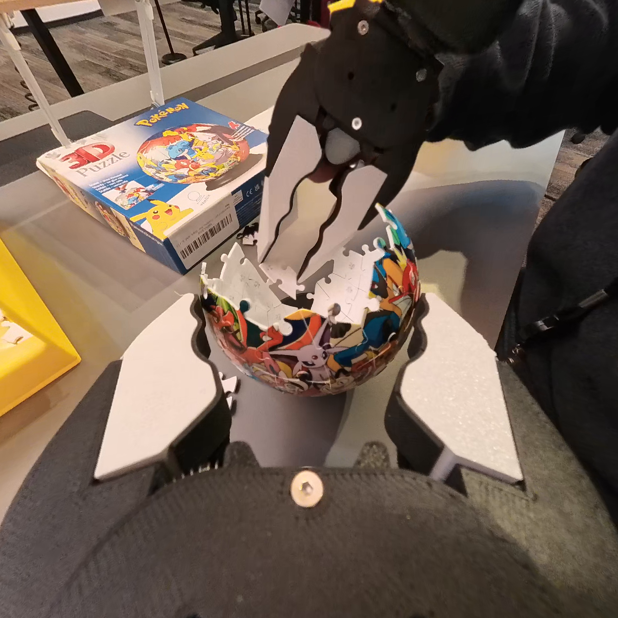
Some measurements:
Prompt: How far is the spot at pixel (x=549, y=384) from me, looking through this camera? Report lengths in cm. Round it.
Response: About 18 cm from the camera.

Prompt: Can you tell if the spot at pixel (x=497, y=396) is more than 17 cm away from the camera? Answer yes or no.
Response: no

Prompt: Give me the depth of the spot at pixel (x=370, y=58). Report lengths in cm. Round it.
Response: Roughly 14 cm from the viewpoint.

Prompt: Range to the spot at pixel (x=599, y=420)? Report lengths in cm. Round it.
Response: The depth is 15 cm.

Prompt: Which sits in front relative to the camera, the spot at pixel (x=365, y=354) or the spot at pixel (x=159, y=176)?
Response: Going with the spot at pixel (x=365, y=354).

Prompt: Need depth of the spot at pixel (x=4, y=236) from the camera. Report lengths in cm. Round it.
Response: Roughly 28 cm from the viewpoint.

